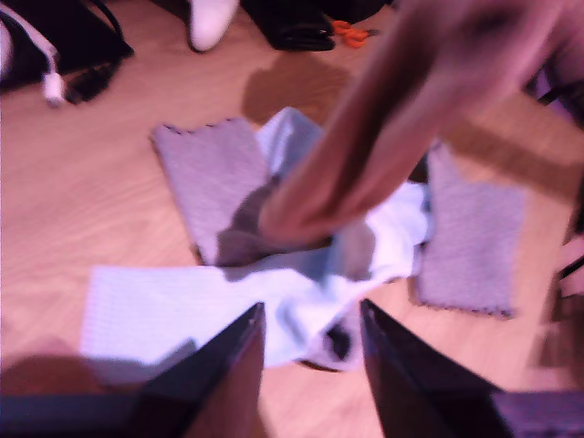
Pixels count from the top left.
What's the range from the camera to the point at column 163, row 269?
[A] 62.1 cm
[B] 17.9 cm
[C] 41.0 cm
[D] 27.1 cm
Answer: [D]
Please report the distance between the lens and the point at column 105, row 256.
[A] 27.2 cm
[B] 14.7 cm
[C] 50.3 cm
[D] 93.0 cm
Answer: [A]
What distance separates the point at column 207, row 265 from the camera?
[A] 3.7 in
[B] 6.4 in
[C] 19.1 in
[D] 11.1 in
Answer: [D]
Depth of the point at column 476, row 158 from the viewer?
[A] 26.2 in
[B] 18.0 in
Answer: [B]
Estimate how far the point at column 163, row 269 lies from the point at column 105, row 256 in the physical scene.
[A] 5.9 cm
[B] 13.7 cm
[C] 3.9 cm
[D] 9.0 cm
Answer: [C]
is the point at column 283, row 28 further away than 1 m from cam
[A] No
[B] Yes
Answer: [A]
